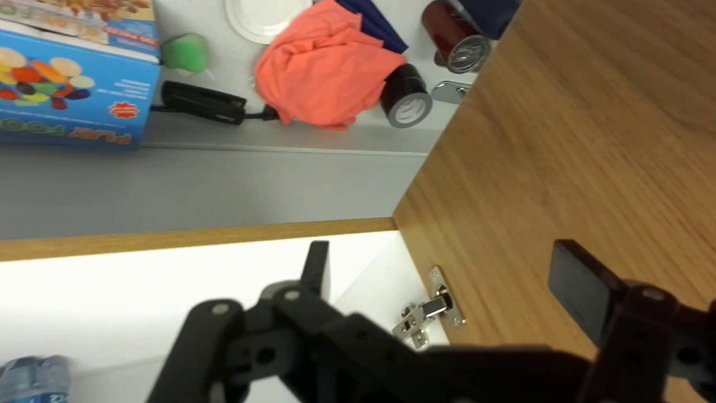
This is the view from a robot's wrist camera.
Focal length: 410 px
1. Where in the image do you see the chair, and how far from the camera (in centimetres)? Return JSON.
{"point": null, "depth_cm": null}
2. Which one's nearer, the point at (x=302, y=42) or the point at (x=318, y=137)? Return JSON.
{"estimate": "point at (x=302, y=42)"}
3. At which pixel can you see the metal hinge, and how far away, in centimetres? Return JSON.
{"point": [433, 308], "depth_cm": 38.9}
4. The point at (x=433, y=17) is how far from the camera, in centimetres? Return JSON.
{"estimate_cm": 83.4}
